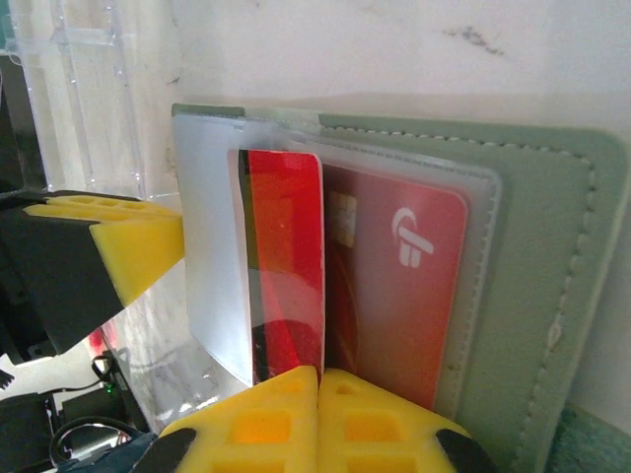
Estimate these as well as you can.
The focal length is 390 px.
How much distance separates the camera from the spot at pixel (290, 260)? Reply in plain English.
Measured from the camera, the spot at pixel (290, 260) is 0.095 m away.
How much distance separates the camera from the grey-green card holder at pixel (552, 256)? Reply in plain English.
Measured from the camera, the grey-green card holder at pixel (552, 256) is 0.058 m away.
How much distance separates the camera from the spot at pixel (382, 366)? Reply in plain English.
Measured from the camera, the spot at pixel (382, 366) is 0.086 m away.
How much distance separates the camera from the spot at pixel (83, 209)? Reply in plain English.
Measured from the camera, the spot at pixel (83, 209) is 0.164 m away.
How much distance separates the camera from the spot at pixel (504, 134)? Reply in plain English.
Measured from the camera, the spot at pixel (504, 134) is 0.060 m away.
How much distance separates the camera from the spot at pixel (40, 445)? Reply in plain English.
Measured from the camera, the spot at pixel (40, 445) is 0.403 m away.
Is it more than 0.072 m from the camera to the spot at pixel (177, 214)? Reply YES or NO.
YES
